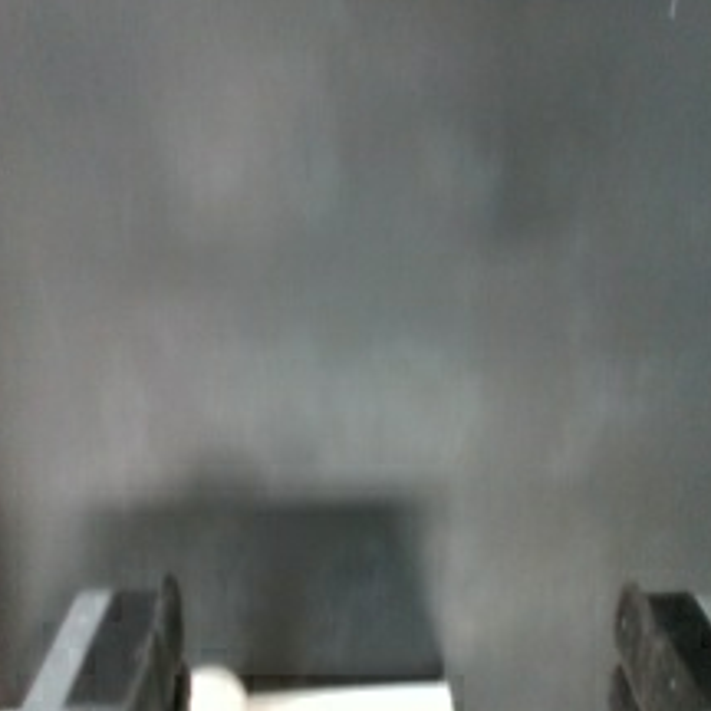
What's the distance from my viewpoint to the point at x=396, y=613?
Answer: Looking through the camera, the point at x=396, y=613 is about 13.1 cm away.
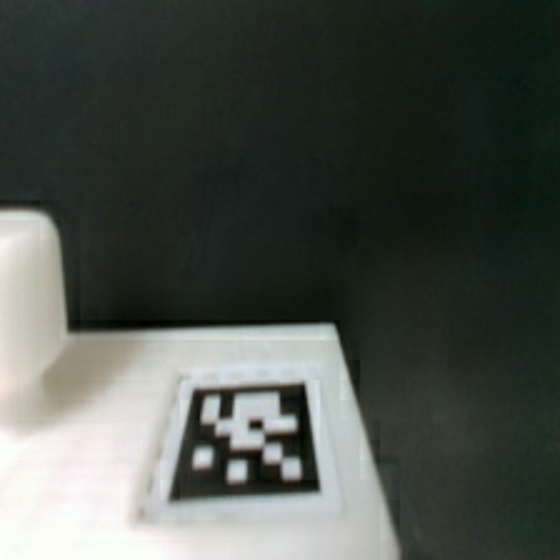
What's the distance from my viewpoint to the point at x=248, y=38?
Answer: Looking through the camera, the point at x=248, y=38 is about 8.4 cm away.
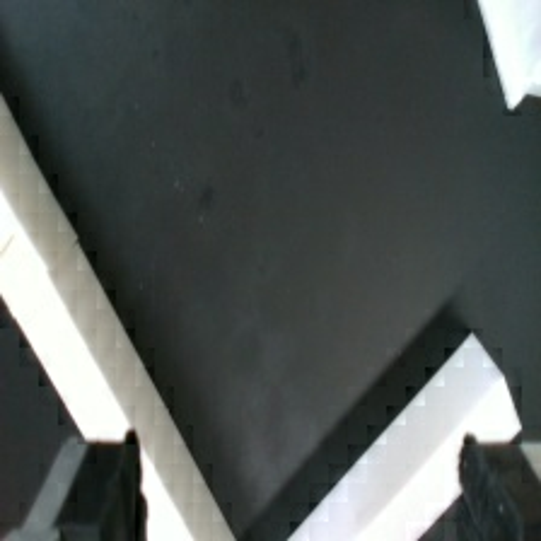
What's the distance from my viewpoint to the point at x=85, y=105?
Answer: Looking through the camera, the point at x=85, y=105 is about 18.6 cm away.
